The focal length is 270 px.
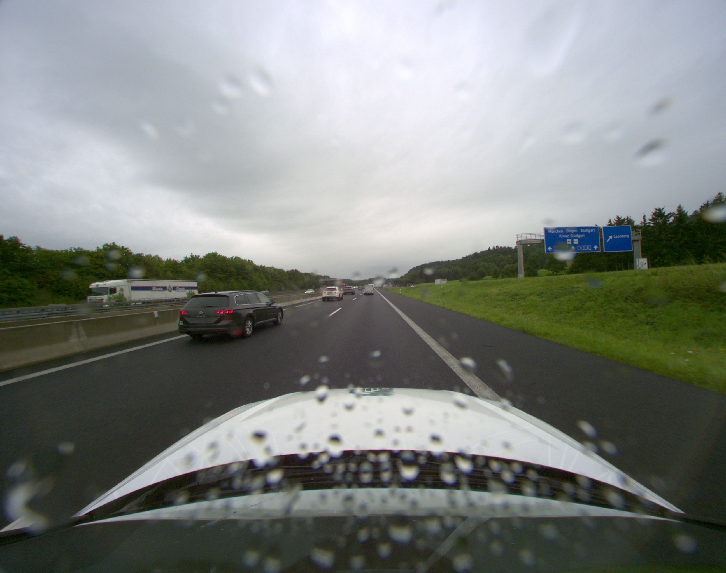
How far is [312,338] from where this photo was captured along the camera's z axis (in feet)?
26.3

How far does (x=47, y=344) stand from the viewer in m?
6.07

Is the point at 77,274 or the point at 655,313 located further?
the point at 77,274

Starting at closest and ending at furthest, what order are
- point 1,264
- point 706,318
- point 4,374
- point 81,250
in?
point 4,374 < point 706,318 < point 1,264 < point 81,250

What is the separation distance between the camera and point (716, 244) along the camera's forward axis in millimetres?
55415

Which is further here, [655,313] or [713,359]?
[655,313]

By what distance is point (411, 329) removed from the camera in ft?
30.6

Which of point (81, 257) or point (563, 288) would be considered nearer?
point (563, 288)

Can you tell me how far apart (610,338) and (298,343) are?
8106 mm

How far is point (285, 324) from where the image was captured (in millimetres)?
11233

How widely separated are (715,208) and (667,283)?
263 ft

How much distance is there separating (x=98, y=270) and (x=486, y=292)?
225ft

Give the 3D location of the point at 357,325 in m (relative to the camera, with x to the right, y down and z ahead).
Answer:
(-0.41, 1.55, 10.46)

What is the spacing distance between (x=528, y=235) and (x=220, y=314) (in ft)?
154

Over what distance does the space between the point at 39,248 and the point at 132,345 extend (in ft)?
219

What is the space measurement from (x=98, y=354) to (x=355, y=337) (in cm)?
622

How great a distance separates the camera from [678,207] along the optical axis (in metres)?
61.2

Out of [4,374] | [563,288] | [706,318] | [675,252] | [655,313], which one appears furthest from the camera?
[675,252]

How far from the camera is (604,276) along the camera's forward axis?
17.0 meters

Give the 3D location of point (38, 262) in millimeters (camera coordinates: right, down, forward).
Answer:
(-54348, -3745, 44839)

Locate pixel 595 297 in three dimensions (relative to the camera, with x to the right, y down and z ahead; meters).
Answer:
(9.84, 0.55, 11.76)

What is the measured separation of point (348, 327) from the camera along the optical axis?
10142 mm

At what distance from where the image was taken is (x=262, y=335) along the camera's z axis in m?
8.84
